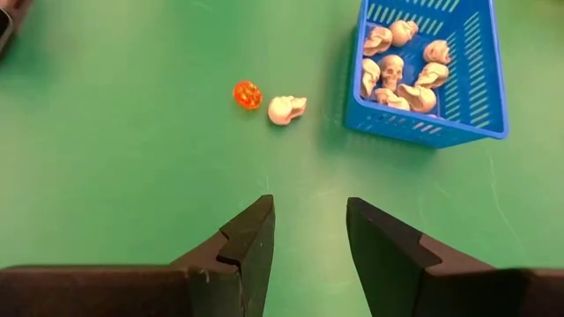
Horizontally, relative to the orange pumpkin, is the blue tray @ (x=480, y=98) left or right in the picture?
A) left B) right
B
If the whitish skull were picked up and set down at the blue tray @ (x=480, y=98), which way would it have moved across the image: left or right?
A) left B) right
B
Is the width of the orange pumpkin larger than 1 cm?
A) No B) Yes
B
